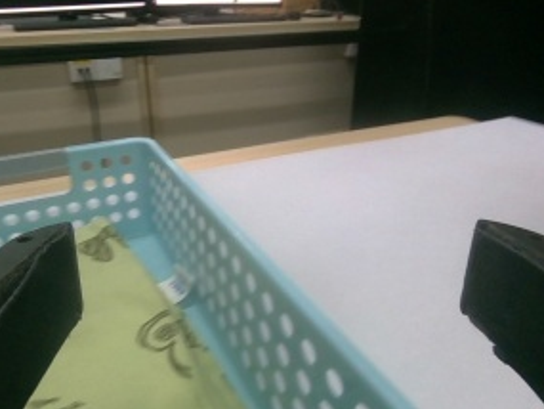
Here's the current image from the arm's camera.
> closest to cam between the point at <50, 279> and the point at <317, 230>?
The point at <50, 279> is closer to the camera.
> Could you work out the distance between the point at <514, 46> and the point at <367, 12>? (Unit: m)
It's about 0.4 m.
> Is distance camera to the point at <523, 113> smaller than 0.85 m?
No
